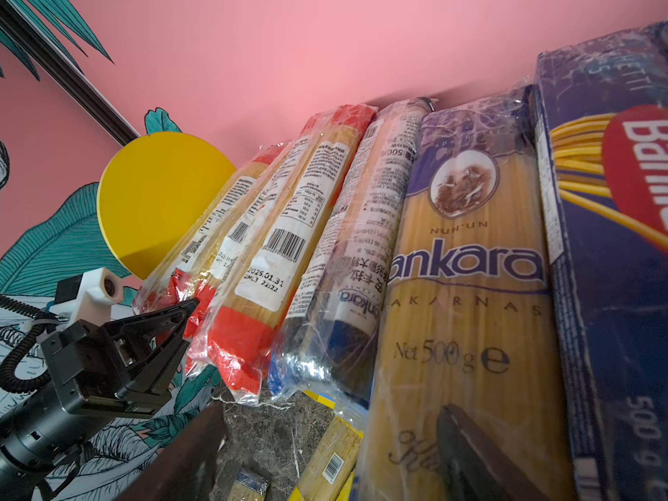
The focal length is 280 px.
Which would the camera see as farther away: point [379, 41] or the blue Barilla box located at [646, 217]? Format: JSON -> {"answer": "point [379, 41]"}
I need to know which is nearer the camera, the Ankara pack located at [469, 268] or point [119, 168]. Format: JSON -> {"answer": "Ankara pack located at [469, 268]"}
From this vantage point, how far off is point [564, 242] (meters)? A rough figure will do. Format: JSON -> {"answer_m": 0.12}
